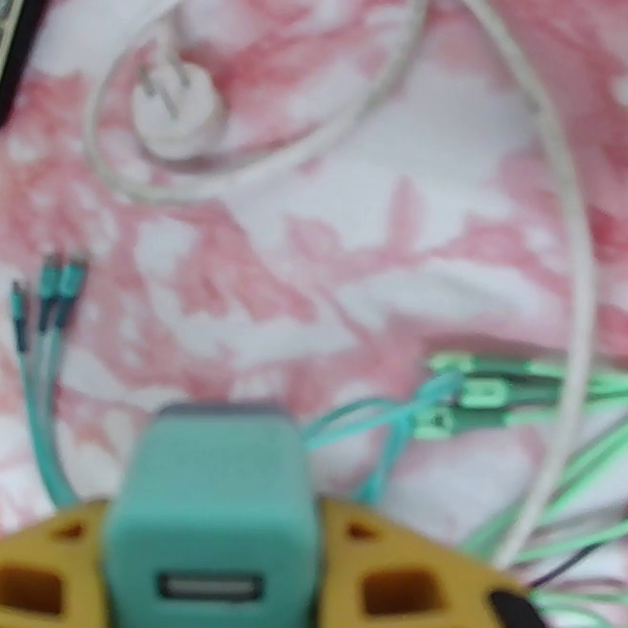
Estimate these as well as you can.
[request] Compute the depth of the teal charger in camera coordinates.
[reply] Around 0.064m.
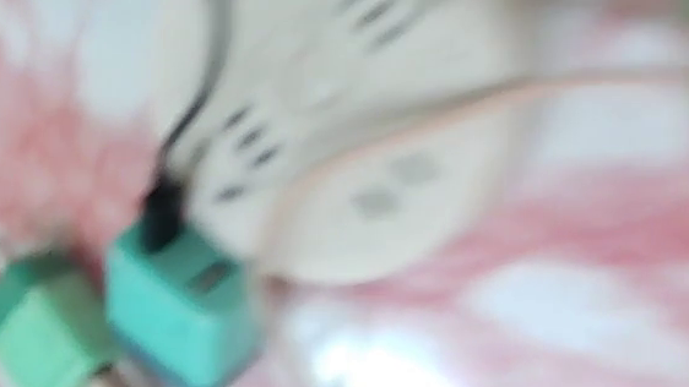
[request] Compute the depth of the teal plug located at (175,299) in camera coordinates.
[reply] Around 0.212m.
